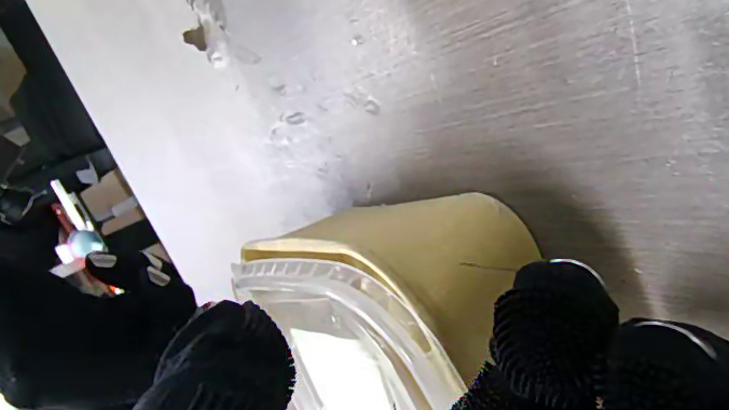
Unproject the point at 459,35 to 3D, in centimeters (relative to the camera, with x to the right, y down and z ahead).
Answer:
(3.0, -5.2, 18.6)

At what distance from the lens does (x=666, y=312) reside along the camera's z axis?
6.37 inches

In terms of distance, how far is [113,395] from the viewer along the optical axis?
0.921 feet

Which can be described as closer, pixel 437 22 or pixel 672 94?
pixel 672 94

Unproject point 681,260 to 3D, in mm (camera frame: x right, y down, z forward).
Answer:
(86, 15, 150)

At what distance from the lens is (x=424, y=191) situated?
9.48 inches

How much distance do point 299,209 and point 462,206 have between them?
0.170 metres

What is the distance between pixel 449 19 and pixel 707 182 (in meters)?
0.093

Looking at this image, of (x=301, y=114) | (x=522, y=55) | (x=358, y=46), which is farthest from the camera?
(x=301, y=114)

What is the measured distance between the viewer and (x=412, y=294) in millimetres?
172

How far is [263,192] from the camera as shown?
0.393m

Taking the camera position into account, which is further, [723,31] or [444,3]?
[444,3]

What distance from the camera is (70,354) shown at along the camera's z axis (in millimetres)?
283

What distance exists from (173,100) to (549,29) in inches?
14.51

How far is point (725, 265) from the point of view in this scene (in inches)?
5.47

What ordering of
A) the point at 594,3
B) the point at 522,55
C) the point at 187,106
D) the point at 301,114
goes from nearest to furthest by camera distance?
the point at 594,3
the point at 522,55
the point at 301,114
the point at 187,106

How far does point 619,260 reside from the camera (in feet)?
0.554

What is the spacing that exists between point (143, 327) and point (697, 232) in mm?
276

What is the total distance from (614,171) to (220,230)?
411 mm

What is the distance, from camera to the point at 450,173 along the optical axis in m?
0.221

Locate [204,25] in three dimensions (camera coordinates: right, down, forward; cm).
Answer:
(-8.8, -10.0, 35.2)

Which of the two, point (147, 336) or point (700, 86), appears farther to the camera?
point (147, 336)
